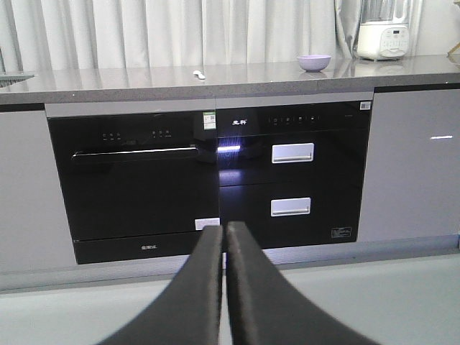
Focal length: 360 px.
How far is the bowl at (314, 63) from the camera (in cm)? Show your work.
Physical size ≈ 11.0 cm
Opposite edges: (299, 63), (328, 63)
Size in the image = 328 - 299 = 29 px
Depth = focal length * physical size / size in the image = 360 * 11.0 / 29 = 136.6 cm
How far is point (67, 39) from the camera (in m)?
1.804
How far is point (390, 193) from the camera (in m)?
1.491
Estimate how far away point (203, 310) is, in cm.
7.1
